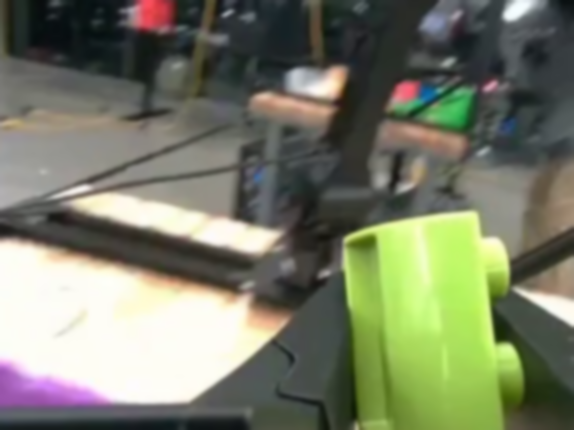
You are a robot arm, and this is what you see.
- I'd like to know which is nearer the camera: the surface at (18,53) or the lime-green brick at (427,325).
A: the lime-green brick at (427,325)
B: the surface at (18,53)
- A
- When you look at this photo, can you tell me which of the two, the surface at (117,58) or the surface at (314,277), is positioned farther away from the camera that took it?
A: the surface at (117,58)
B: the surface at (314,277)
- A
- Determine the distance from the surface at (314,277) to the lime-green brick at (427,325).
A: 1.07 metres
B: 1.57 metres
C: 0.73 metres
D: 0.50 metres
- D
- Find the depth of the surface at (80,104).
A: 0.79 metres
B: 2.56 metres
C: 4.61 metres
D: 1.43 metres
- C
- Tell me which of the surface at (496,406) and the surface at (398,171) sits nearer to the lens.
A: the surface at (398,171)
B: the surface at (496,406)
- B
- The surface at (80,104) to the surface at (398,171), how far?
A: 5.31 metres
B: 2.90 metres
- B
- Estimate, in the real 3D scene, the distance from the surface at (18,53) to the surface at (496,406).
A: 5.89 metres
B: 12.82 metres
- A
